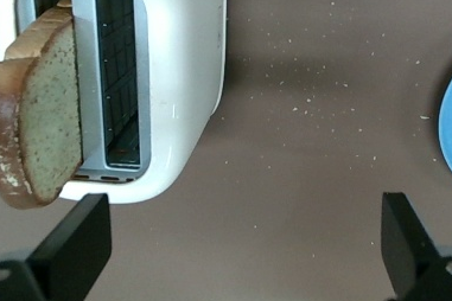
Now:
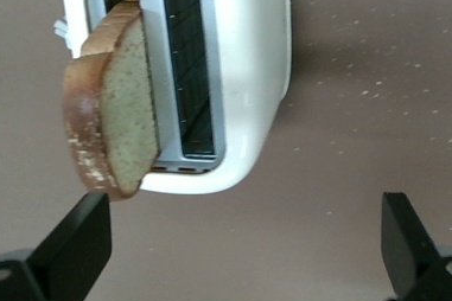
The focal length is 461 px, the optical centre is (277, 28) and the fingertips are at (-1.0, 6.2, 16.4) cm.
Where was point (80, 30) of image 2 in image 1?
[7, 33]
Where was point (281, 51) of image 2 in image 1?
[214, 65]
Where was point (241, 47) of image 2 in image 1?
[172, 59]
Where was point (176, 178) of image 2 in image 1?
[97, 186]
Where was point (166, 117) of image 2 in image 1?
[92, 125]
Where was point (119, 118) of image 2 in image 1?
[40, 124]
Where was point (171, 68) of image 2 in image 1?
[100, 76]
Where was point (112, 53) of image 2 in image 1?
[37, 58]
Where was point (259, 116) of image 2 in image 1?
[186, 128]
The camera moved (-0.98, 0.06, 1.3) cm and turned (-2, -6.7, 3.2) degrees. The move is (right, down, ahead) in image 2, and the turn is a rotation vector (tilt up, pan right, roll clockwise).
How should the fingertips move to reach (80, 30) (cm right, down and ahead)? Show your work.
Match in image 1: (7, 33)
Lens distortion: small
With the camera's turn undone = (7, 33) rotated by (2, 6.7, -3.2) degrees = (75, 30)
Shift in x = 75 - 80 = -5 px, too small to triangulate
Depth by eye ≈ 30.5 cm
Right of the camera = (x - centre x) * depth / focal length = (80 - 277) * 30.5 / 461 = -13.0 cm
Down from the camera = (y - centre y) * depth / focal length = (30 - 28) * 30.5 / 461 = 0.1 cm
From the fingertips = (right, down, depth) - fingertips = (-13.0, 0.1, 30.5) - (-1.0, 6.2, 16.4) = (-12.0, -6.1, 14.1) cm
Would the fingertips close on that exact spot? no
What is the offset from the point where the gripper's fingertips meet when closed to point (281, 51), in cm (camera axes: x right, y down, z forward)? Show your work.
Match in image 1: (214, 65)
Lens distortion: small, but the point shifts too little to triangulate reliably
Depth by eye ≈ 40.4 cm
Right of the camera = (x - centre x) * depth / focal length = (281 - 277) * 40.4 / 461 = 0.4 cm
Down from the camera = (y - centre y) * depth / focal length = (51 - 28) * 40.4 / 461 = 2.0 cm
From the fingertips = (right, down, depth) - fingertips = (0.4, 2.0, 40.4) - (-1.0, 6.2, 16.4) = (1.4, -4.2, 24.0) cm
Would the fingertips close on that exact spot? no
